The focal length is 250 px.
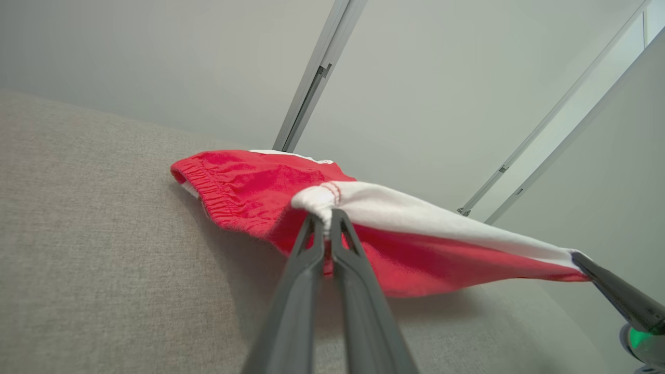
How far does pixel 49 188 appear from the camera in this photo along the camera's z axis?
16.1 cm

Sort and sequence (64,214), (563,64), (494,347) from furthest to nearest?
(563,64)
(494,347)
(64,214)

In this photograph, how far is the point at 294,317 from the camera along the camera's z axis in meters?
0.061

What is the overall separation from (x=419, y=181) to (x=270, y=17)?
2.546ft

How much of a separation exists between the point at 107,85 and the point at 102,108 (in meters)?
0.050

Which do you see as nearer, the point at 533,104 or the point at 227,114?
the point at 227,114

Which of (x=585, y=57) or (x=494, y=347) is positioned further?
(x=585, y=57)

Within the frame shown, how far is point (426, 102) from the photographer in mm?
810

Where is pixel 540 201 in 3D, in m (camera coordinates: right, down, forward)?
(0.857, 0.008, 1.035)

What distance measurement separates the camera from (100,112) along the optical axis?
0.862 feet

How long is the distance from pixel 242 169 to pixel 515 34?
963mm

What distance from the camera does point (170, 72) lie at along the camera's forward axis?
504 millimetres

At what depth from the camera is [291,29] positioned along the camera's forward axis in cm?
54.2

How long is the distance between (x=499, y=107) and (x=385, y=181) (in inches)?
20.02

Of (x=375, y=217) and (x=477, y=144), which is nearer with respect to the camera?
(x=375, y=217)

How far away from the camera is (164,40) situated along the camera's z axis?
0.468 metres

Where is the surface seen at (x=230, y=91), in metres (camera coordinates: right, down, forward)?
(-0.232, -0.245, 0.571)

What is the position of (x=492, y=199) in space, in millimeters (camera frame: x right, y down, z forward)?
(774, -1, 1225)

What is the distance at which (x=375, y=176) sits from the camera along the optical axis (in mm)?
929

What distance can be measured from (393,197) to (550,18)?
3.567 ft

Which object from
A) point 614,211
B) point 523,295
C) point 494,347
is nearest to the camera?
point 494,347

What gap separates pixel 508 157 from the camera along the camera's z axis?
45.68 inches

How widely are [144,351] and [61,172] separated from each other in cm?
15.3
